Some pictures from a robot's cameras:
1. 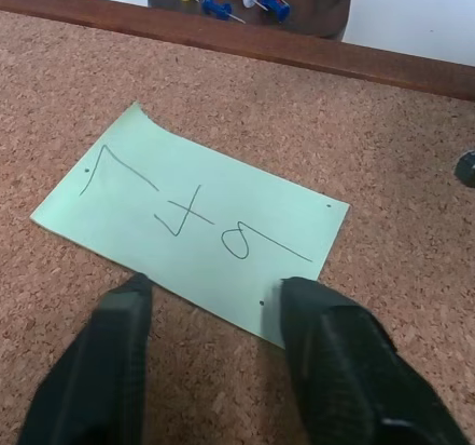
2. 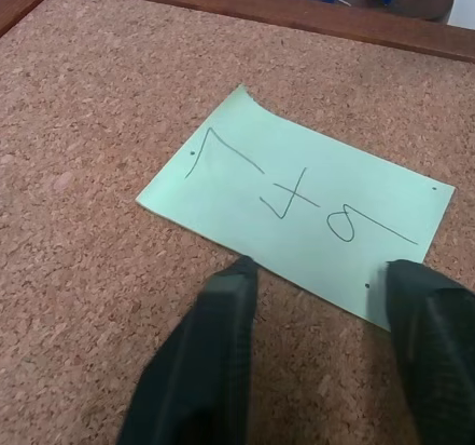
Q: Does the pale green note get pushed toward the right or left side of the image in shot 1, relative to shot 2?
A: Left.
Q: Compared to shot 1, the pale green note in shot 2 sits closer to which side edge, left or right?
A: Right.
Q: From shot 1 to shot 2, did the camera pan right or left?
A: Left.
